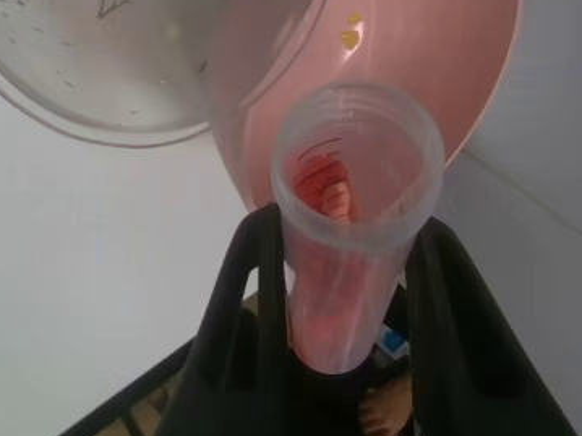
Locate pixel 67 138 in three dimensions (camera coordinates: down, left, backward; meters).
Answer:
(-0.033, 0.093, -0.223)

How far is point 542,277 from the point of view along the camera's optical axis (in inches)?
17.54

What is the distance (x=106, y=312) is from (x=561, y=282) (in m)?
0.353

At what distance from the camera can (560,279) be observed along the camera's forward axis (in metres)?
0.424

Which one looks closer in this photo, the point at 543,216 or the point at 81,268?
the point at 81,268

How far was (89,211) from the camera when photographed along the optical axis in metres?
0.252

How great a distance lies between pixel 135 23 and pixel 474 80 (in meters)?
0.160

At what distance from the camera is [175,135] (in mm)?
255

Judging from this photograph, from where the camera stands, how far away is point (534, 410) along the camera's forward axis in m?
0.075

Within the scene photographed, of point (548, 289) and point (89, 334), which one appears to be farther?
point (548, 289)

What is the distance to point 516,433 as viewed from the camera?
7.2 centimetres

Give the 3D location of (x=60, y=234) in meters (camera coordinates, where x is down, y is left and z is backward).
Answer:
(0.008, 0.108, -0.249)

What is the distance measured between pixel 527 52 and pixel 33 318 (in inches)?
12.76

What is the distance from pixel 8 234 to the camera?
0.762 ft

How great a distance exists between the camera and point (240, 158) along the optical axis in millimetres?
190

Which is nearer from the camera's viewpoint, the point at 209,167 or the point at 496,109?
the point at 209,167

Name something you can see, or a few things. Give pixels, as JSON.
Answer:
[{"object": "beaker", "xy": [93, 51]}]

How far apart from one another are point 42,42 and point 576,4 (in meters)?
0.260
